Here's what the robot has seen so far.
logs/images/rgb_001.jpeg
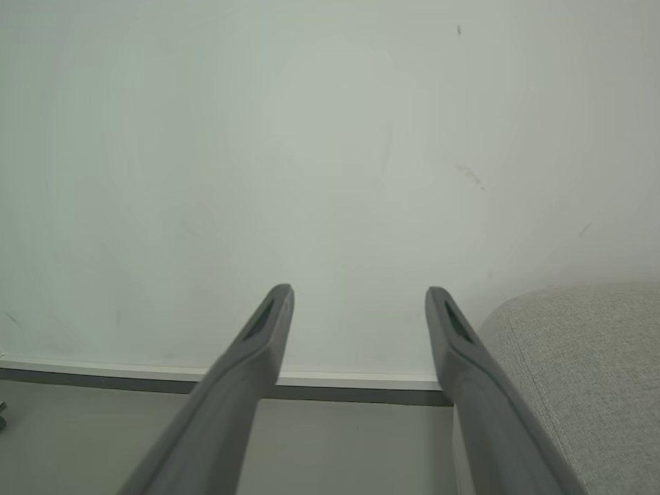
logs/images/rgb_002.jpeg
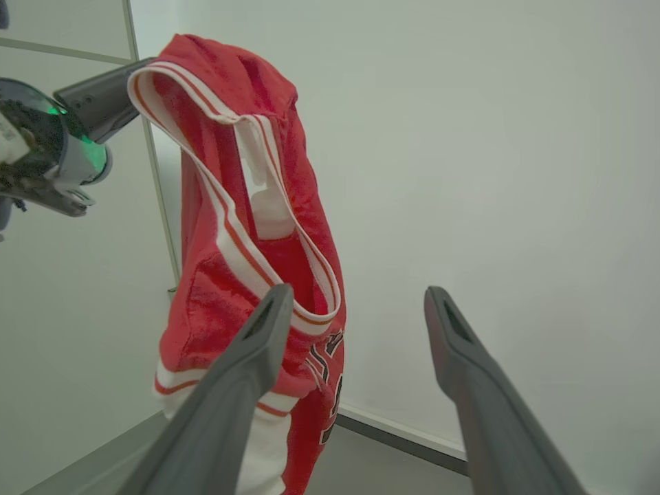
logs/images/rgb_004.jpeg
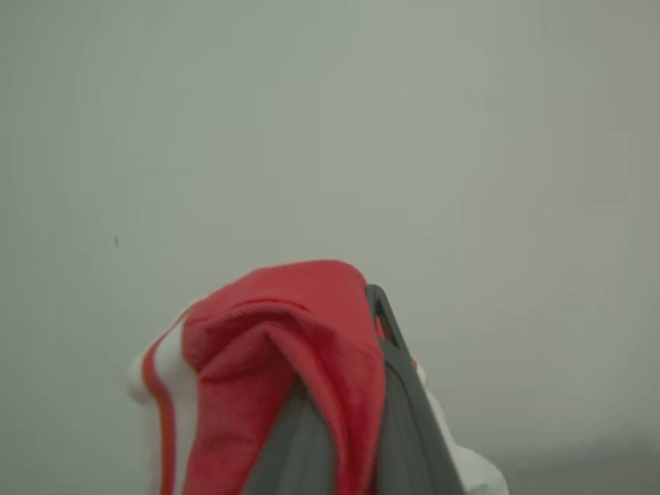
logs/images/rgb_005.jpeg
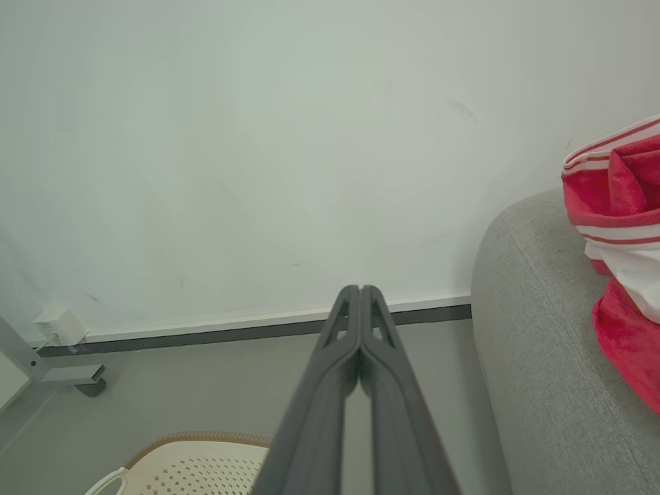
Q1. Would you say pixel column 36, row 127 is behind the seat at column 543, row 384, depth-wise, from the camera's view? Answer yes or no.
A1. Yes.

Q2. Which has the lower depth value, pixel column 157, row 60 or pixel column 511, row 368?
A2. Pixel column 511, row 368.

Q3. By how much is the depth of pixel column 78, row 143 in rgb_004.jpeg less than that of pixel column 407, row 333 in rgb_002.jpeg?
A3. 31.0 cm.

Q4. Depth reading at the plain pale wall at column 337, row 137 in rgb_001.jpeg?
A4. Approximately 44.9 cm.

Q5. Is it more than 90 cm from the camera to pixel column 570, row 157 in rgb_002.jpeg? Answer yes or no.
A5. No.

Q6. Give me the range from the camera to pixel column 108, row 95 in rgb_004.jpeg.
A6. Approximately 34.5 cm.

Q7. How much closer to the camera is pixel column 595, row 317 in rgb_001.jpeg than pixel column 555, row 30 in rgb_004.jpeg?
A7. 12.9 cm.

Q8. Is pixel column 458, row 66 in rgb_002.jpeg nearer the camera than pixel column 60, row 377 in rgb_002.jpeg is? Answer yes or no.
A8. Yes.

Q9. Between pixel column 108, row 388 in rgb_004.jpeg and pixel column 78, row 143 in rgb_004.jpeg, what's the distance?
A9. Approximately 26.7 cm.

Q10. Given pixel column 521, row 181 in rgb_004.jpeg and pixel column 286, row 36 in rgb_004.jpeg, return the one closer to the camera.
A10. Pixel column 286, row 36 in rgb_004.jpeg.

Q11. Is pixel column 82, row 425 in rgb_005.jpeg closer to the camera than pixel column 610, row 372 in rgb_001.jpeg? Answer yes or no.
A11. No.

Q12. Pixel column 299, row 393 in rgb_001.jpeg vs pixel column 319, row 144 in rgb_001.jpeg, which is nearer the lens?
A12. Pixel column 319, row 144 in rgb_001.jpeg.

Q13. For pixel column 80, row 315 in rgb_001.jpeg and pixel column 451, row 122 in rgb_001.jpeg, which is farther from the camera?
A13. Pixel column 80, row 315 in rgb_001.jpeg.

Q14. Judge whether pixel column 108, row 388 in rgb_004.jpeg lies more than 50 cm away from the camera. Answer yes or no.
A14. No.

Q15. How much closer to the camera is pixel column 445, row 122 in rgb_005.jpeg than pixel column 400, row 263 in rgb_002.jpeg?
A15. 11.3 cm.

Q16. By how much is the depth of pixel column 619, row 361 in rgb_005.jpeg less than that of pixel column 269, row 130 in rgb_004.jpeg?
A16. 18.7 cm.

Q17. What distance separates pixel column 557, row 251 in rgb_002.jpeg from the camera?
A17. Approximately 46.9 cm.

